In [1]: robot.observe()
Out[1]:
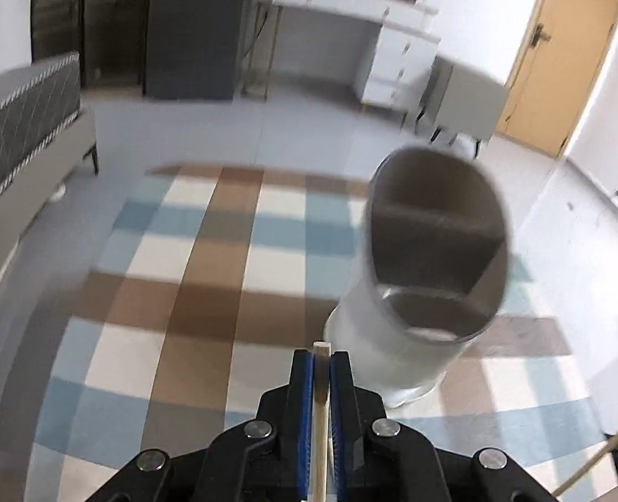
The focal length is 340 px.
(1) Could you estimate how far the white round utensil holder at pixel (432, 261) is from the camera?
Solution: 261 millimeters
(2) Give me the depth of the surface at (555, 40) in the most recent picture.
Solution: 1779 millimeters
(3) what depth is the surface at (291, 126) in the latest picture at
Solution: 1546 millimeters
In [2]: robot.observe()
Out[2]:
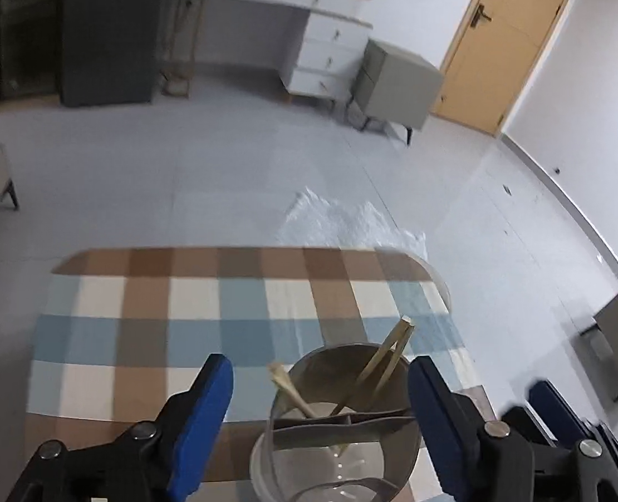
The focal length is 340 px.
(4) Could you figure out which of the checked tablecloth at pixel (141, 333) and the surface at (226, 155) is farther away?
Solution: the surface at (226, 155)
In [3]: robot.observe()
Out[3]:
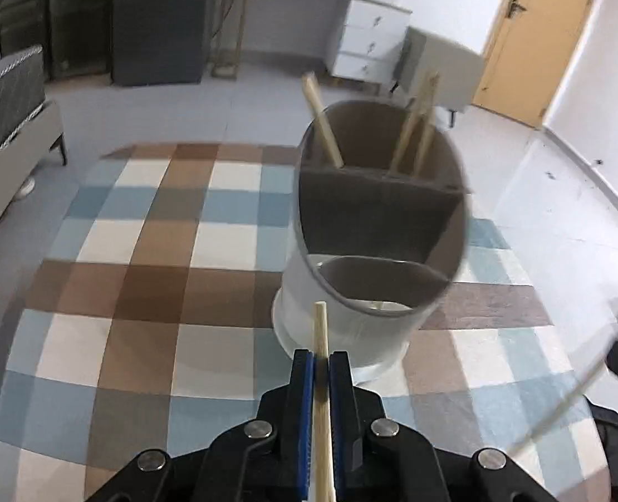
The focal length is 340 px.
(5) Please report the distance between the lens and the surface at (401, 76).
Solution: 1710 millimeters
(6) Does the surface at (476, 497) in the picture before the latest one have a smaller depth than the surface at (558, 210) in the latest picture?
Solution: yes
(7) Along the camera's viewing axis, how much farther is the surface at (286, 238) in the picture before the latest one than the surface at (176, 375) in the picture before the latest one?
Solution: 712 millimeters
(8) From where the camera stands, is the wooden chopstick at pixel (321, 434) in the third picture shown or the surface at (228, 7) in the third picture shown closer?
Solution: the wooden chopstick at pixel (321, 434) in the third picture shown
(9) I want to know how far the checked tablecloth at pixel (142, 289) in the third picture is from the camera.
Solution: 284 millimeters
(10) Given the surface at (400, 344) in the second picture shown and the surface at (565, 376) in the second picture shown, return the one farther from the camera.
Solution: the surface at (565, 376) in the second picture shown
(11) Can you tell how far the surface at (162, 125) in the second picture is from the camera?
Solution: 1350 millimeters
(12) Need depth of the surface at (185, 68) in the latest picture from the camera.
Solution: 1508 millimeters
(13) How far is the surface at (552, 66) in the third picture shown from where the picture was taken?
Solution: 2063 millimeters
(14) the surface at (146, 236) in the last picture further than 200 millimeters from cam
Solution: yes
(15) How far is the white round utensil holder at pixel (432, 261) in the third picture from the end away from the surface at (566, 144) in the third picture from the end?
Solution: 3319 millimeters
